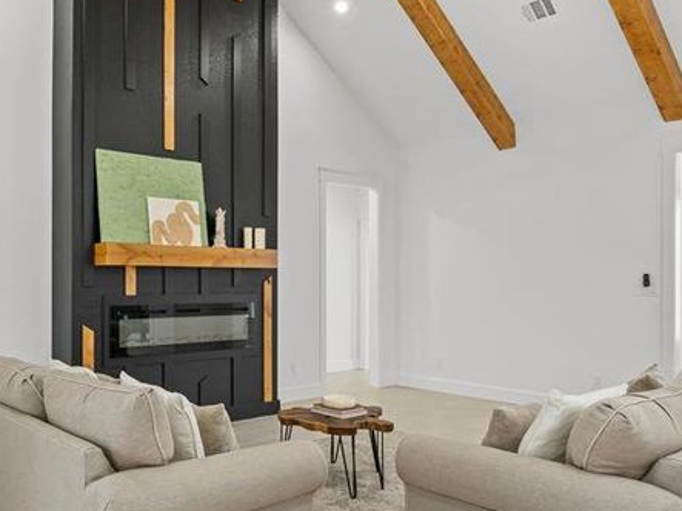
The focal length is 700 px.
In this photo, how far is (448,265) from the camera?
7.72 metres

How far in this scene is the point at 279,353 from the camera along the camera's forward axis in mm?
6666

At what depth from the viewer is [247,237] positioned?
19.6 feet

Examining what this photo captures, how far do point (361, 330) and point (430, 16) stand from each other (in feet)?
14.4

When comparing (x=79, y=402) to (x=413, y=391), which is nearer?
(x=79, y=402)

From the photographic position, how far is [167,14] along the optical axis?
5508 millimetres

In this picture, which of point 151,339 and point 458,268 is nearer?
point 151,339

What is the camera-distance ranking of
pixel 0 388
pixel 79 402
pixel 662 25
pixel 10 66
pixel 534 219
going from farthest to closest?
pixel 534 219
pixel 662 25
pixel 10 66
pixel 0 388
pixel 79 402

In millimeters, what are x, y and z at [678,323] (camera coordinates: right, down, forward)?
(2759, 578, 6373)

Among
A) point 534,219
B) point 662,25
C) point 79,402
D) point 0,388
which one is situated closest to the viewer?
point 79,402

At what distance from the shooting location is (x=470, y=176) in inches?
299

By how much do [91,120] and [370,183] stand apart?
3591 millimetres

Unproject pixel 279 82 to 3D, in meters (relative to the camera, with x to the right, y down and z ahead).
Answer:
(-0.63, -1.69, 6.86)

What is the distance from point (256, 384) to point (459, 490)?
378cm

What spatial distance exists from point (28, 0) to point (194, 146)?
167 centimetres

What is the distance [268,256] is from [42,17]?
264 centimetres

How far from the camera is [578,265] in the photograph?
22.5 feet

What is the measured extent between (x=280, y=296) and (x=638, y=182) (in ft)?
10.7

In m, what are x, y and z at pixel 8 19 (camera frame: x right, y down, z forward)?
(-2.43, -1.74, 4.84)

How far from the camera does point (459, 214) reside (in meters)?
7.65

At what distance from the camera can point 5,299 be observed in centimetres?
477

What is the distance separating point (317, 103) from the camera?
23.8 ft

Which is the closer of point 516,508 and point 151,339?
point 516,508
